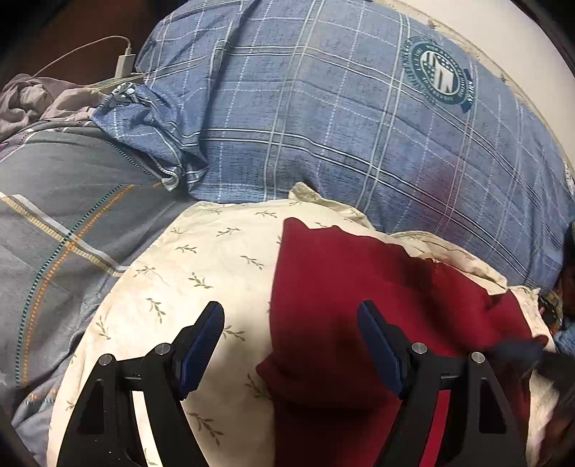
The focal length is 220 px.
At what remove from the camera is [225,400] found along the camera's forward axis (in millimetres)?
110

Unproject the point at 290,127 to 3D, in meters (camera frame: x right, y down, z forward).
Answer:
(0.001, -0.156, 0.265)

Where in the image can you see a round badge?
(442, 74)

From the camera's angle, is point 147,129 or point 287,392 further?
point 147,129

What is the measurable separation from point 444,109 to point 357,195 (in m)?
0.21

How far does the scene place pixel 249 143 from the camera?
0.907 feet

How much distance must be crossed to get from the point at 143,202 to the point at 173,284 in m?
0.13

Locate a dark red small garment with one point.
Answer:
[352,298]

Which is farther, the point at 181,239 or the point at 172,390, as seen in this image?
the point at 181,239

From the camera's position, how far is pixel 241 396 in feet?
0.38

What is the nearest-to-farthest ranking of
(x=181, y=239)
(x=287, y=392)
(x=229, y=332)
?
1. (x=287, y=392)
2. (x=229, y=332)
3. (x=181, y=239)

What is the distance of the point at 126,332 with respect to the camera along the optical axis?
125 millimetres

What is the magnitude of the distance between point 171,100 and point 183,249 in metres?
0.23

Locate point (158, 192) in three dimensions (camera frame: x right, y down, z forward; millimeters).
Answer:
(-172, -68, 247)

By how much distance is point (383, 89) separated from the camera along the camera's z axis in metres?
0.24

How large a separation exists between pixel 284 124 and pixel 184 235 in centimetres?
19.0

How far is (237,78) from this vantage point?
0.826ft

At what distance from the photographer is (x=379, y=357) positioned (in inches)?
3.20

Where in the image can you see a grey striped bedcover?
(65, 223)

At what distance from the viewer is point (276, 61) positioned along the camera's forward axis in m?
0.24
